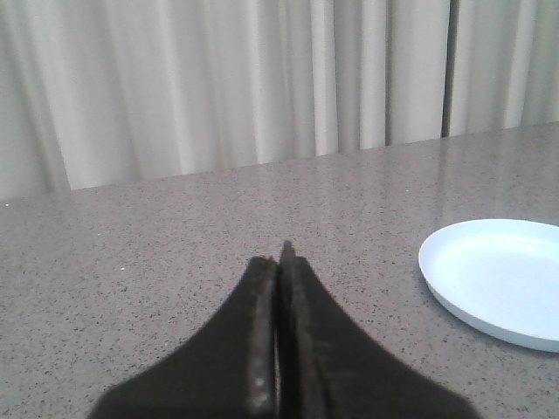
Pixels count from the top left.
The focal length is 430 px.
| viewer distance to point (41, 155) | 27.7 in. |
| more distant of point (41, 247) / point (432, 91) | Point (432, 91). |
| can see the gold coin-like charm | False. |
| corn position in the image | No corn in view. |
